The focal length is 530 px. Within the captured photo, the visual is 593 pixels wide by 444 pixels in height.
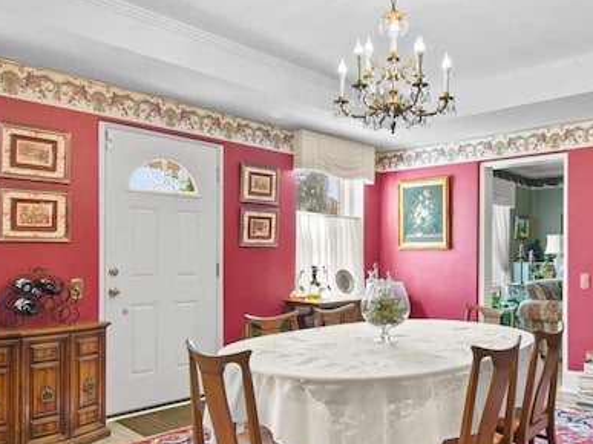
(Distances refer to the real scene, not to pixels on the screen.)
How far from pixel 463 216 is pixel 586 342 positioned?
1.79 meters

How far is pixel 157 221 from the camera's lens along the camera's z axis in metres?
4.54

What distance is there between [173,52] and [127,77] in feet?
1.85

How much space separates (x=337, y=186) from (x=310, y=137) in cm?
89

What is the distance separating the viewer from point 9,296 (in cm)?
377

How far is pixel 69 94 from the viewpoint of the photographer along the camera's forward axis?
411 cm

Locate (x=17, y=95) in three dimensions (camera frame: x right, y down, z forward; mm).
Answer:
(-1876, -851, 3871)

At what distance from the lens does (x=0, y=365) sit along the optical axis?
3.38 metres

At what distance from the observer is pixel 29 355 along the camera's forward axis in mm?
3457

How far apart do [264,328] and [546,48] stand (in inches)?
110

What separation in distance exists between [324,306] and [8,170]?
112 inches

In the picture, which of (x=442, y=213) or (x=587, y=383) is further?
(x=442, y=213)

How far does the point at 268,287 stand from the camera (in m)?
5.29

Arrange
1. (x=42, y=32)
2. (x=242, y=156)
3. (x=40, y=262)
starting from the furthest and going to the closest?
(x=242, y=156)
(x=40, y=262)
(x=42, y=32)

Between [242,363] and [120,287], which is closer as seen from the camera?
[242,363]

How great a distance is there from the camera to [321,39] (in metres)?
3.75

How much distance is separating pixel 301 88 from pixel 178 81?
962 mm

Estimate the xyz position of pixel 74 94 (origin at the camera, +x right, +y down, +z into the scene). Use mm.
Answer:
(-1611, -931, 4137)

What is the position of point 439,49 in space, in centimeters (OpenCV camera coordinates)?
(104, -125, 383)

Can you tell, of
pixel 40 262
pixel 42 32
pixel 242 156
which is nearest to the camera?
pixel 42 32

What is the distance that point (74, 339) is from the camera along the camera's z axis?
3655mm

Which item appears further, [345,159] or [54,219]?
[345,159]

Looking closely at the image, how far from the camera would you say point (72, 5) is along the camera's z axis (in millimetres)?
3233
